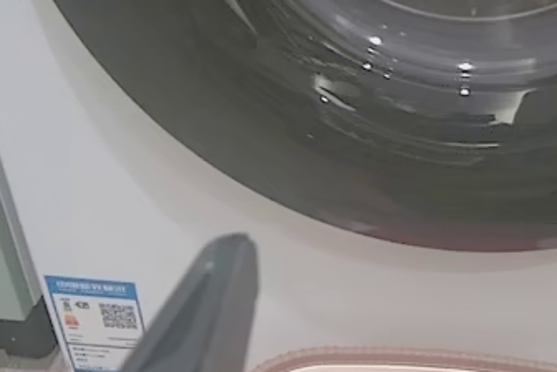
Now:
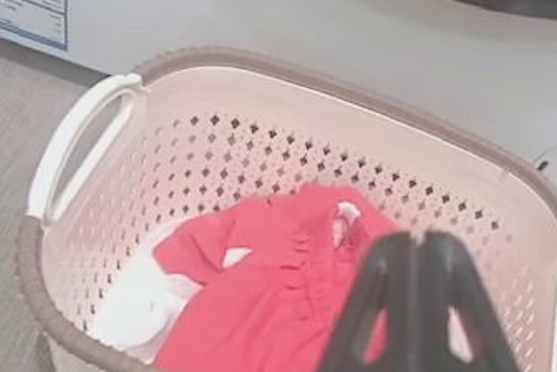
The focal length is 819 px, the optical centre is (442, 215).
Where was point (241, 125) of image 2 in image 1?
out of view
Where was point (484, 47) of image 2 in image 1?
[531, 275]
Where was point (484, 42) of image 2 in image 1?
[530, 271]
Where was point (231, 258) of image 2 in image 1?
out of view
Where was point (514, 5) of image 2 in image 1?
[546, 243]
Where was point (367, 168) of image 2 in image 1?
out of view
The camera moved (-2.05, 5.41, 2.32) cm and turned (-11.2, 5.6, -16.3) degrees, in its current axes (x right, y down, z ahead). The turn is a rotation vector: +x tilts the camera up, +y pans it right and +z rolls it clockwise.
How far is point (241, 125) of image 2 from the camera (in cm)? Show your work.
Same point in image 1: out of view, so can't triangulate
Depth ≈ 56.2 cm
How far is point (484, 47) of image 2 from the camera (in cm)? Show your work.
Same point in image 1: (531, 275)
Lens distortion: small
Without the rotation = (531, 275) rotated by (11.2, -5.6, 16.3) degrees = (454, 128)
Disparity in y = 128 - 47 = 81 px
Pixels from centre = 128 - 215 = -87 px
Depth = (focal length · move down - pixels from centre · move ahead) / disparity = (819 · 5.41 - (-87) · 2.32) / 81 = (4430.79 - (-201.84)) / 81 = 4632.63 / 81 = 57.2 cm
